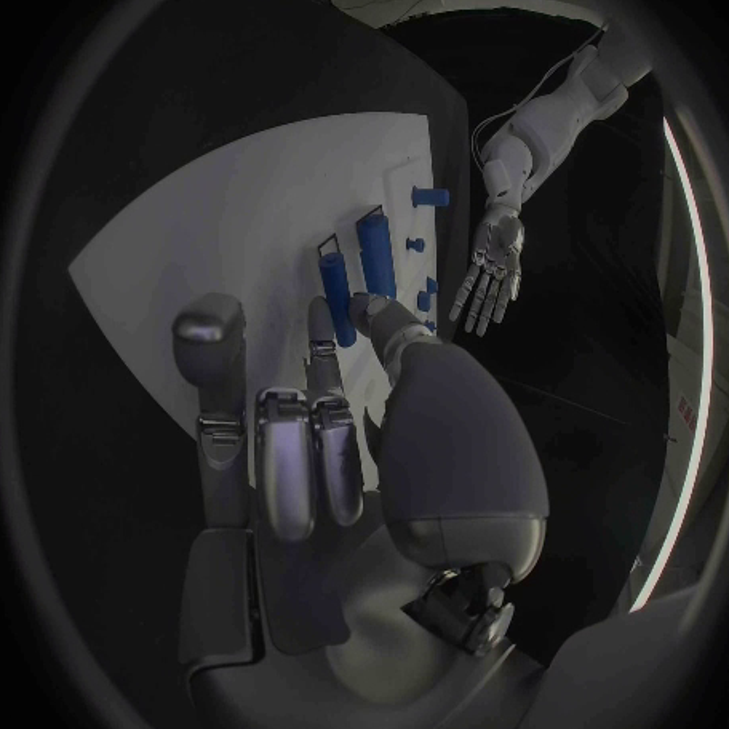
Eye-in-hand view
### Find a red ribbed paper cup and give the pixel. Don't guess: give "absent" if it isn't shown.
absent

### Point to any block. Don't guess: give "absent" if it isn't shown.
column 374, row 250

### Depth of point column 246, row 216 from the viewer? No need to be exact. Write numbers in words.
Ten centimetres

